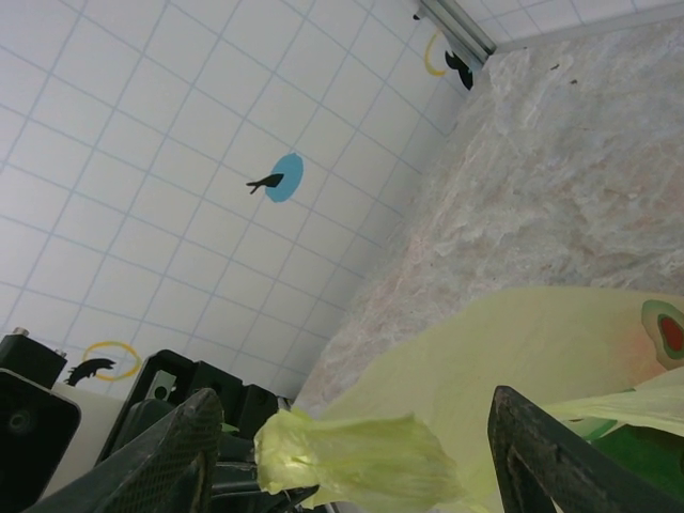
Does the gap between the lens and the spot at x=311, y=141 exceed 30 cm? Yes or no?
Yes

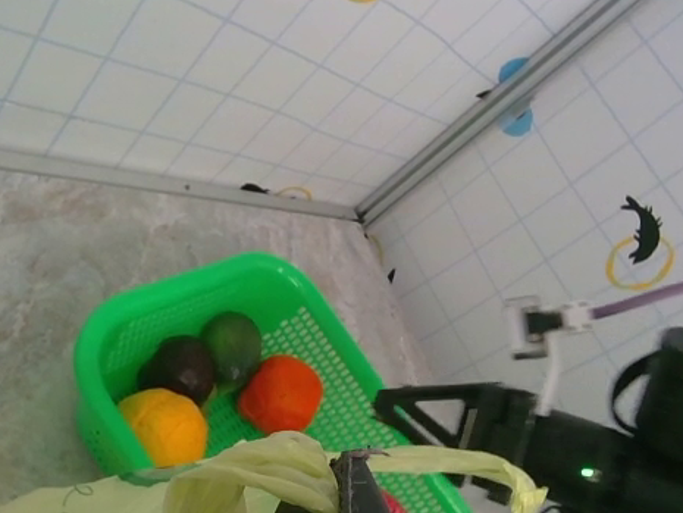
Does the gap between the lens and the spot at x=212, y=152 exceed 100 cm? Yes or no?
No

